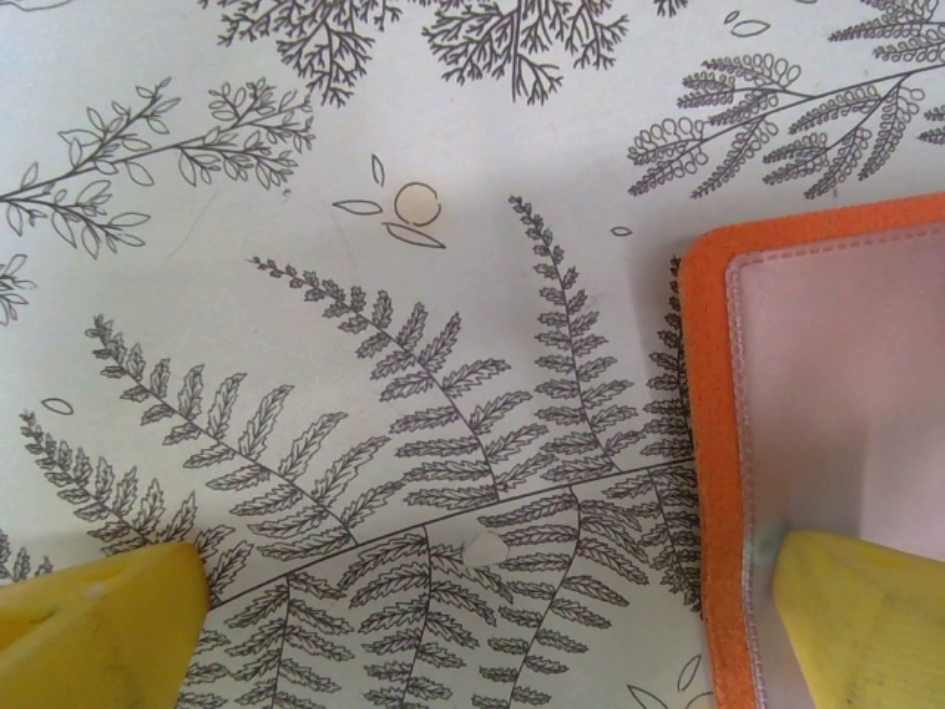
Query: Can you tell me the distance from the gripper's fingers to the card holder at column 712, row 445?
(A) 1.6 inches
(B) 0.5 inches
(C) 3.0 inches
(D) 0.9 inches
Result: (A)
